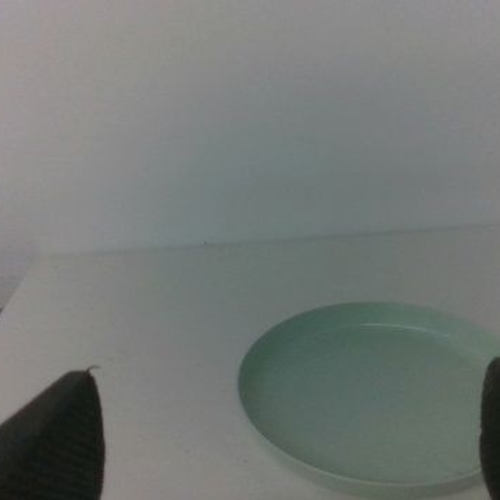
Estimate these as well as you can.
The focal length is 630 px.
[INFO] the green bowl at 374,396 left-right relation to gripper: right
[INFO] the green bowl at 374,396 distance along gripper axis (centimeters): 24.9
